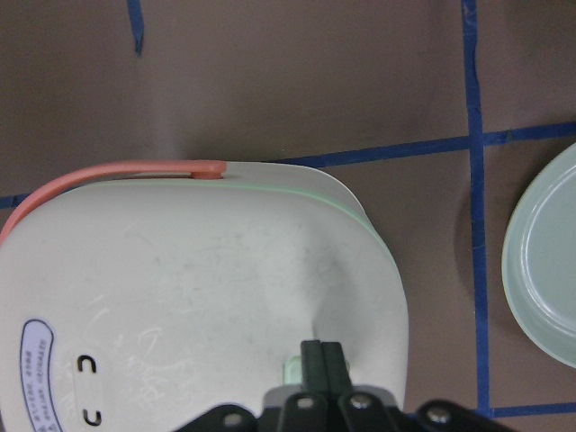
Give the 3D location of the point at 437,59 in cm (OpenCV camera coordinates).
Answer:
(10.6, -11.3, 30.6)

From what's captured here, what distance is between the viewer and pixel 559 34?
0.295 m

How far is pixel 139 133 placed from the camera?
335mm

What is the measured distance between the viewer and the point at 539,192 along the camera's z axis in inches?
11.90

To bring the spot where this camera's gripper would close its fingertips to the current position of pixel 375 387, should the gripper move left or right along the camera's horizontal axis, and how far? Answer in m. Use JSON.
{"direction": "right", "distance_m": 0.019}

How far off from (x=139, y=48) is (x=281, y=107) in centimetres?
11.9

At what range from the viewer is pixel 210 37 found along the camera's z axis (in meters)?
0.315

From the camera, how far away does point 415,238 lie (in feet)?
1.107

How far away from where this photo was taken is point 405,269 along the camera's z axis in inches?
13.53

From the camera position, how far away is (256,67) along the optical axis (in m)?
0.317

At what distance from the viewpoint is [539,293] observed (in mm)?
325

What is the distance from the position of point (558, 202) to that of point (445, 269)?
3.78 inches

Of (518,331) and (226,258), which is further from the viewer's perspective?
(518,331)

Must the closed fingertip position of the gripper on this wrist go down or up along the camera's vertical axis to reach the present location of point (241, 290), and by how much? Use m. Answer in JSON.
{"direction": "up", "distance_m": 0.030}

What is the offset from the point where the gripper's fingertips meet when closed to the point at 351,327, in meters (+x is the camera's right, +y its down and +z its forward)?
(0.012, -0.016, 0.002)

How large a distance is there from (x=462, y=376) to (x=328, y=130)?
242mm

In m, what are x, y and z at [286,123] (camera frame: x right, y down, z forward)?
(-0.005, -0.070, 0.325)

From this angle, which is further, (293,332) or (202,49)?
(202,49)

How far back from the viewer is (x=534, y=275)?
12.69 inches

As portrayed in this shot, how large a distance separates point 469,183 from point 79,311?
0.918 ft

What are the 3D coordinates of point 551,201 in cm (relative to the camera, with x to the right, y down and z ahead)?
(19.1, -0.9, 30.7)

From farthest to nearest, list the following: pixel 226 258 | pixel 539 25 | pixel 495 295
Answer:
pixel 495 295 → pixel 539 25 → pixel 226 258

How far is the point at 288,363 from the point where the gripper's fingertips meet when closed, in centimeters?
1.3

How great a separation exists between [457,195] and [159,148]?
0.241 metres

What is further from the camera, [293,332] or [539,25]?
[539,25]

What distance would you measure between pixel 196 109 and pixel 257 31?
0.075m

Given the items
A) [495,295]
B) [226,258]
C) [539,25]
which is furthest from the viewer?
[495,295]
